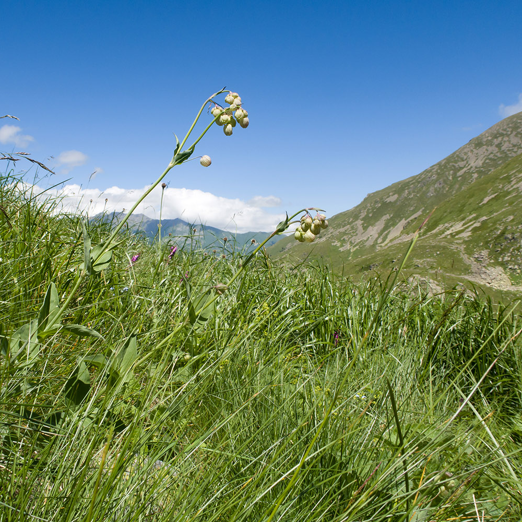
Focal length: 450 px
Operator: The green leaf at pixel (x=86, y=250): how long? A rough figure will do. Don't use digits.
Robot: Five centimetres
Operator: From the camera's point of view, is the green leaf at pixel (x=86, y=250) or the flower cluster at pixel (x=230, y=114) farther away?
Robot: The flower cluster
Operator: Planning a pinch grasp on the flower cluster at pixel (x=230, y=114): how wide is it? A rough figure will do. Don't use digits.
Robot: Four centimetres
